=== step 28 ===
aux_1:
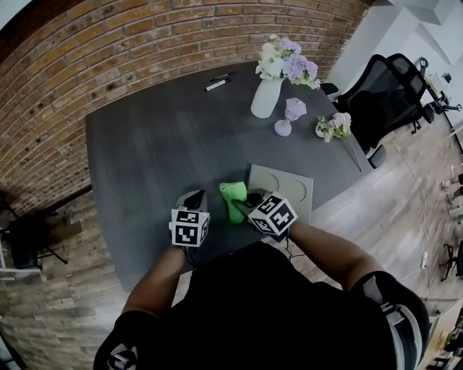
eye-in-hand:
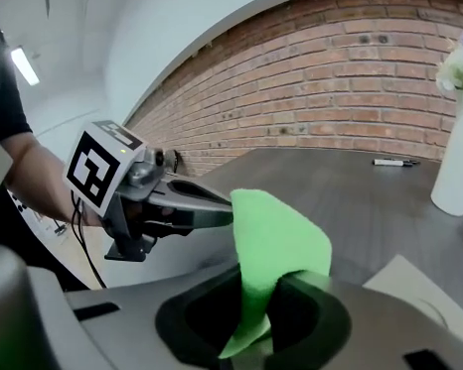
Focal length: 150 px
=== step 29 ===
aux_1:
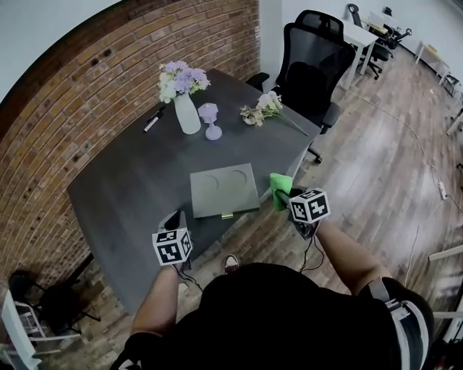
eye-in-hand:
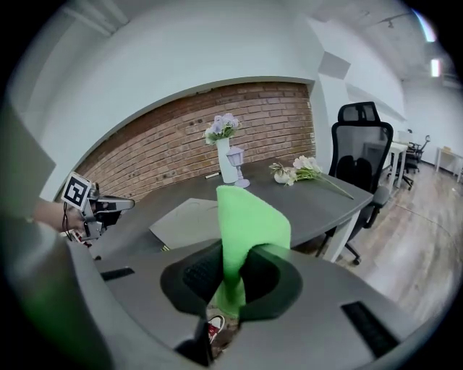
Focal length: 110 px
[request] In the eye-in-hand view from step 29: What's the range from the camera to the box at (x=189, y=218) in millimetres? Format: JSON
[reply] {"value_mm": 277}
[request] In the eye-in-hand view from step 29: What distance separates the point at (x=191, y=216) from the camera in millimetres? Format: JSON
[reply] {"value_mm": 285}
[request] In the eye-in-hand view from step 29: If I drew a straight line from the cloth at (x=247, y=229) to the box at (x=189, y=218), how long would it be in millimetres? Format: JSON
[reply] {"value_mm": 233}
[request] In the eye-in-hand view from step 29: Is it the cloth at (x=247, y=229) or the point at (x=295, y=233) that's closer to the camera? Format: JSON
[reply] {"value": "cloth at (x=247, y=229)"}
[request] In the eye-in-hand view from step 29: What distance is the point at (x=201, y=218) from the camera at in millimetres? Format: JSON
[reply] {"value_mm": 266}
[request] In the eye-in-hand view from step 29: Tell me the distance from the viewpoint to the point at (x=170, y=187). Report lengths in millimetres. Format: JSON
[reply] {"value_mm": 839}
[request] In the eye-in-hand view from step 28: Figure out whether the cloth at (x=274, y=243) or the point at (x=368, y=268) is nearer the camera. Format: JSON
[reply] {"value": "cloth at (x=274, y=243)"}
